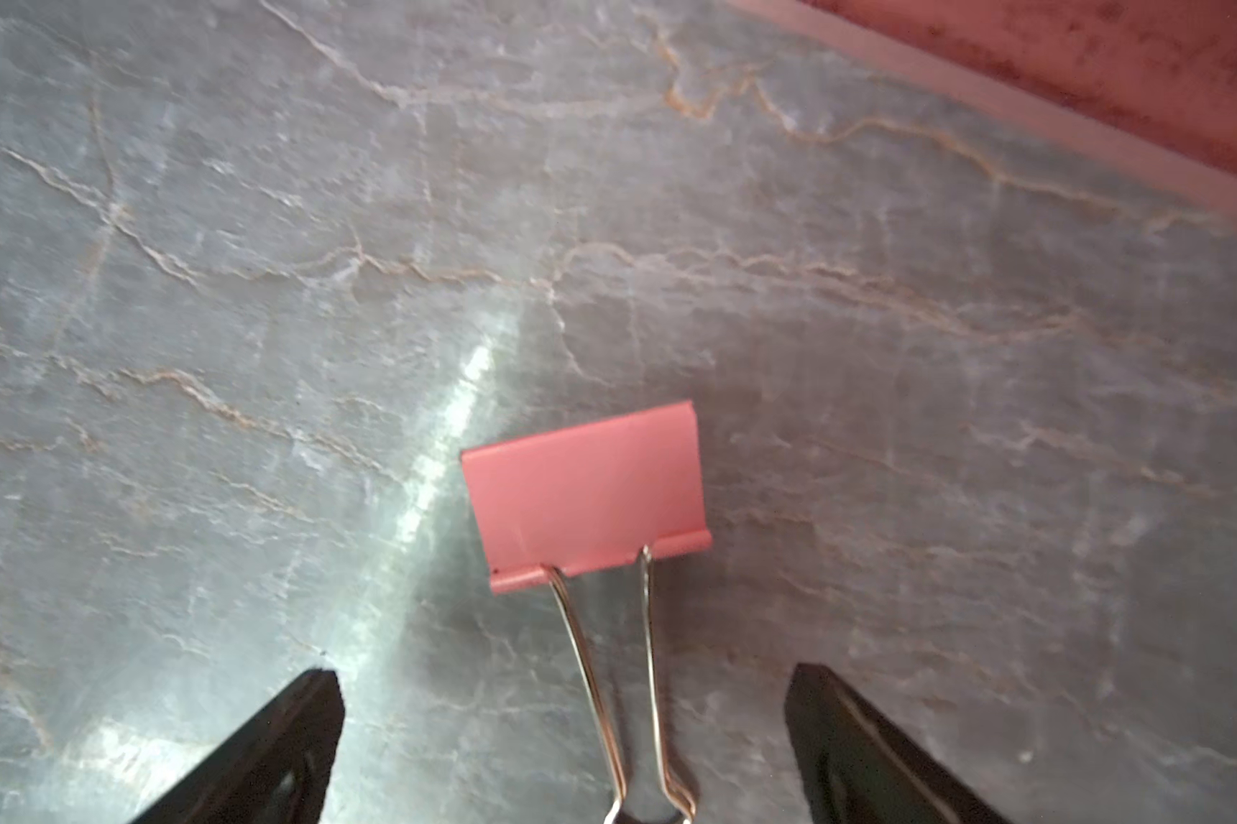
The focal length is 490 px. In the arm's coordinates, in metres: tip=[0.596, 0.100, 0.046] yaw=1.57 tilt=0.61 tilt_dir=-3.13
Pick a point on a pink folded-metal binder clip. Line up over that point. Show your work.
Pink folded-metal binder clip: at (587, 498)
Going straight down, the gripper lands at: (561, 657)
Offset right in the picture: about 0.005 m
Offset up in the picture: about 0.036 m
Picture right, in the arm's axes = (cos(yaw), sin(yaw)) = (cos(1.57), sin(1.57)) = (0.001, 1.000)
Picture up, in the arm's axes = (-sin(yaw), cos(yaw)) = (-1.000, 0.001)
Move = offset right * picture right + offset up * picture up = 0.005 * (0.001, 1.000) + 0.036 * (-1.000, 0.001) = (-0.036, 0.005) m
New position = tip + move = (0.596, 0.100) + (-0.036, 0.005) = (0.560, 0.105) m
Distance to move = sqrt((-0.036)^2 + 0.005^2) = 0.036 m
Lined up to begin with (within 0.02 m)? 0.036 >= 0.02, so no
